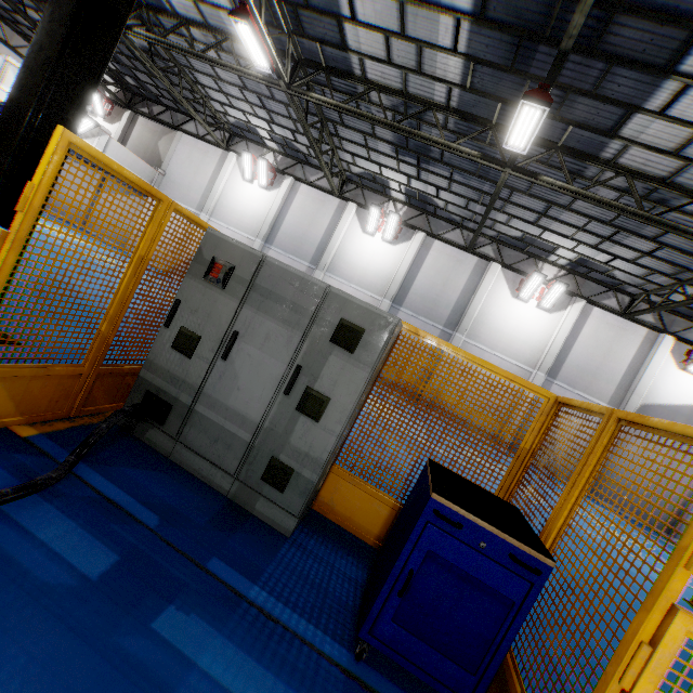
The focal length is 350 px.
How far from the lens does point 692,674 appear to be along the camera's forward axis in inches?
170

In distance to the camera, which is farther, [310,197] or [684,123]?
[310,197]

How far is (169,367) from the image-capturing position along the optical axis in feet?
11.1

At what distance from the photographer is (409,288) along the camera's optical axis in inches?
704

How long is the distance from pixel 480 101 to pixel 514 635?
11685mm

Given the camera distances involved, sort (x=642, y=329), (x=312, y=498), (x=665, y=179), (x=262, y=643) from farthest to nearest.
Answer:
1. (x=642, y=329)
2. (x=665, y=179)
3. (x=312, y=498)
4. (x=262, y=643)

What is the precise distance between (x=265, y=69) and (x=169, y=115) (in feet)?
49.6

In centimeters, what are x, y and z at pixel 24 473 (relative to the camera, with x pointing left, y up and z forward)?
(225, -89, 242)

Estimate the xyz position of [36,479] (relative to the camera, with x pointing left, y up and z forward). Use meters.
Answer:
(2.07, -0.89, 2.31)

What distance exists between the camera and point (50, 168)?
2.22 m

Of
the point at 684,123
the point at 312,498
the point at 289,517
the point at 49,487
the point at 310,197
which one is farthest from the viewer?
the point at 310,197

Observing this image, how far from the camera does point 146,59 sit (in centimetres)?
1434

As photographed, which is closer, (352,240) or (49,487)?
(49,487)

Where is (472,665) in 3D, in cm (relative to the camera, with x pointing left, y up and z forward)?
(-78, -197, 214)

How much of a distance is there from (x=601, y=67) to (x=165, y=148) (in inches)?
891

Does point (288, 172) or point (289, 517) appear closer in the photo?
point (289, 517)

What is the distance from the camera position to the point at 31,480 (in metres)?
2.30

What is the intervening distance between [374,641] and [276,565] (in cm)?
89

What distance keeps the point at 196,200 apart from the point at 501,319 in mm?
18417

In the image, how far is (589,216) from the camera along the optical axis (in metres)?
12.1

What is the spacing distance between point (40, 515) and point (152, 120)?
2664cm

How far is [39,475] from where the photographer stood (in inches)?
97.0

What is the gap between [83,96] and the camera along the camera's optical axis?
12.2 ft
